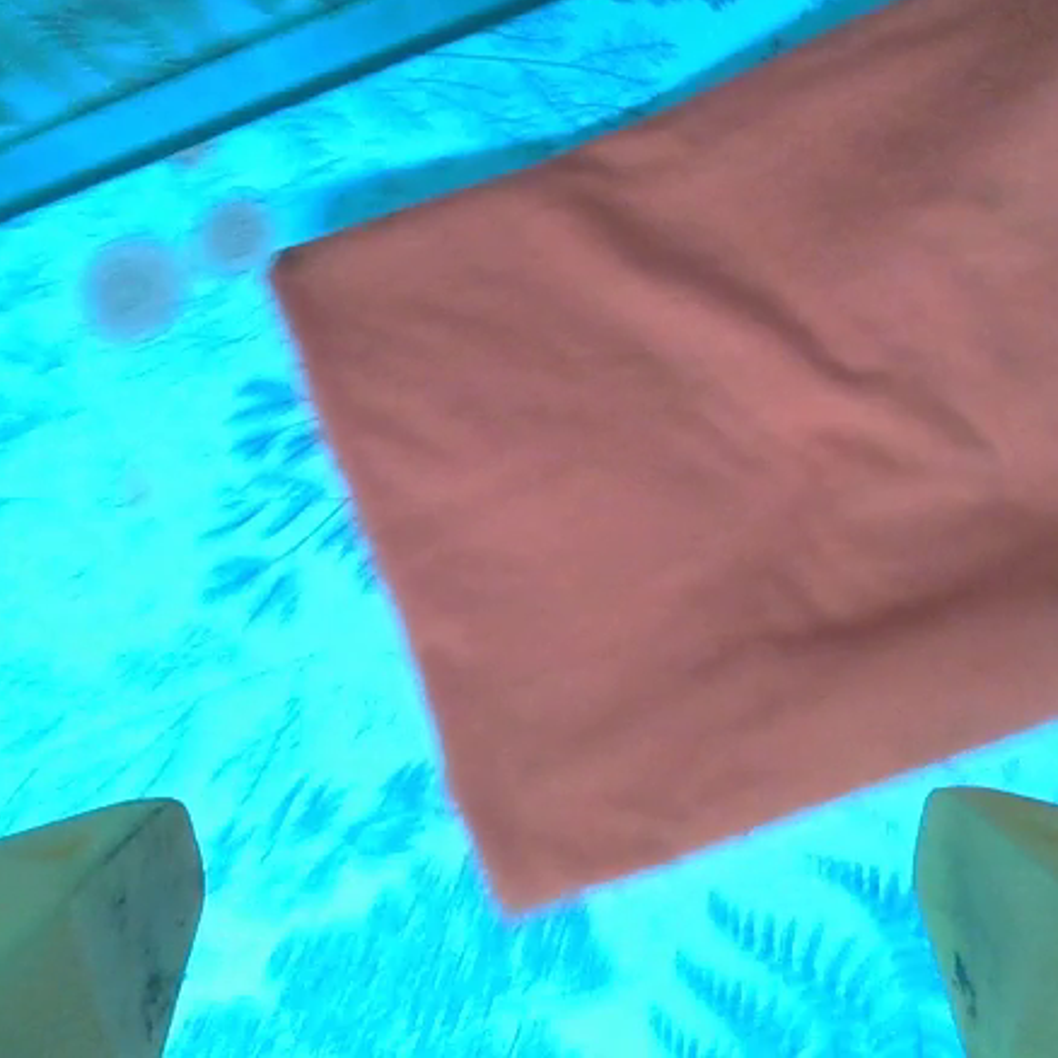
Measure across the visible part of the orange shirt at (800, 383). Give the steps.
Physical span: about 20.0 cm
Opposite edges: (697, 98), (937, 759)
Span in the image = sqrt((937 - 697)^2 + (759 - 98)^2) = 703 px
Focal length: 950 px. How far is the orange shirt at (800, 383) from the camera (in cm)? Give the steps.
Distance from the camera = focal length * physical span / span in the image = 950 * 20.0 / 703 = 27.0 cm
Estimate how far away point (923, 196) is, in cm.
26.0
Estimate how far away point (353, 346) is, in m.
0.274
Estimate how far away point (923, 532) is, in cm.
25.9
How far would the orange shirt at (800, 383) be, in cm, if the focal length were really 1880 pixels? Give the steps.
Distance from the camera = focal length * physical span / span in the image = 1880 * 20.0 / 703 = 53.5 cm
